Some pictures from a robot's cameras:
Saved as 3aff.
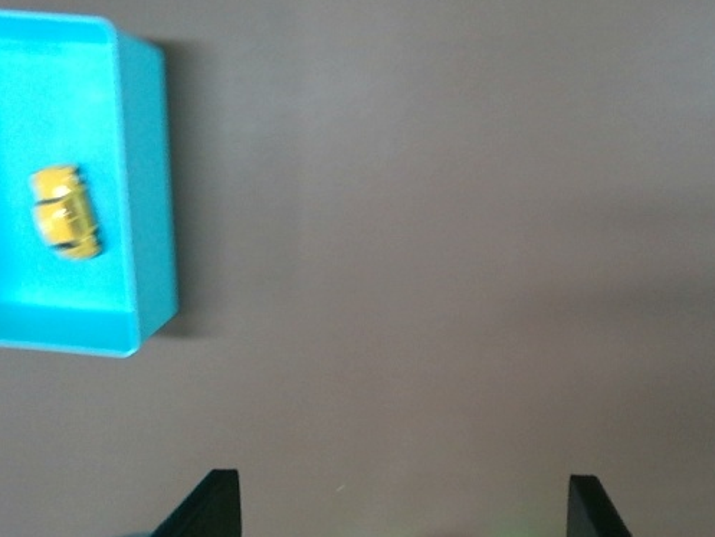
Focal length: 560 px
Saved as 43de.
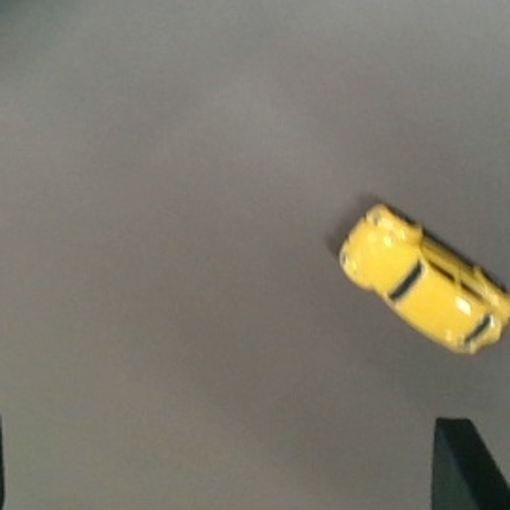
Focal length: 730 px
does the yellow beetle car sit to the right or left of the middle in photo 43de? right
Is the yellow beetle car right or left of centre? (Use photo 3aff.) left
